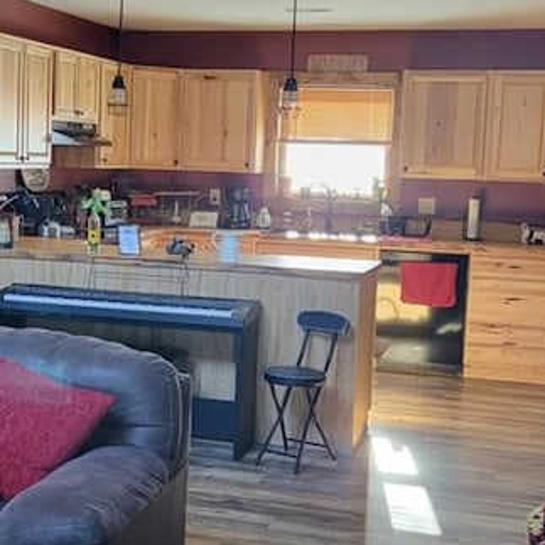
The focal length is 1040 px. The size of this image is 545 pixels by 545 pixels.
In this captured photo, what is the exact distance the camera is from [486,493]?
194 inches

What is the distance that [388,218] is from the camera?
27.1ft

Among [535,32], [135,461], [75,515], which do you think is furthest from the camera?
[535,32]

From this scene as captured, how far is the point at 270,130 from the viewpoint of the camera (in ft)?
28.3

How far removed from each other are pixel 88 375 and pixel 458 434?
10.9ft

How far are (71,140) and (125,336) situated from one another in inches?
78.4

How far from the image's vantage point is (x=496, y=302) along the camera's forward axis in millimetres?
7510

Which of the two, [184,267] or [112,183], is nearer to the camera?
[184,267]

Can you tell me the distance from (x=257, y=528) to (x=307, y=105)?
4962 millimetres

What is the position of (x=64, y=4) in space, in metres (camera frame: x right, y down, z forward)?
(-1.47, -1.90, 7.25)

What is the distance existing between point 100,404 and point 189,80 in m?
5.75

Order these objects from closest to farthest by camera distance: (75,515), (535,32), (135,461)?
(75,515)
(135,461)
(535,32)

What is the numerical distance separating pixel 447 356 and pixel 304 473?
2757 millimetres

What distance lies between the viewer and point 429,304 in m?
7.50

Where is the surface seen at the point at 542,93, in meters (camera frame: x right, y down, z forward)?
(1.96, -1.31, 7.84)

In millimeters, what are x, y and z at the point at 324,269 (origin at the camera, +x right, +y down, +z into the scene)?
(267, -17, 5410)

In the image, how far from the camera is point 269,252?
25.9 ft

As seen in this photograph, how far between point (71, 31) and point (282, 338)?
3.62m

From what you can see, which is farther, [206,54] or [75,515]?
[206,54]

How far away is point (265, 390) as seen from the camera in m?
5.52

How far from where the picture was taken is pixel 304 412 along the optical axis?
548 centimetres

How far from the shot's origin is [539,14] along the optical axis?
23.9 feet

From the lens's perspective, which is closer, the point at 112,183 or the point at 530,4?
the point at 530,4
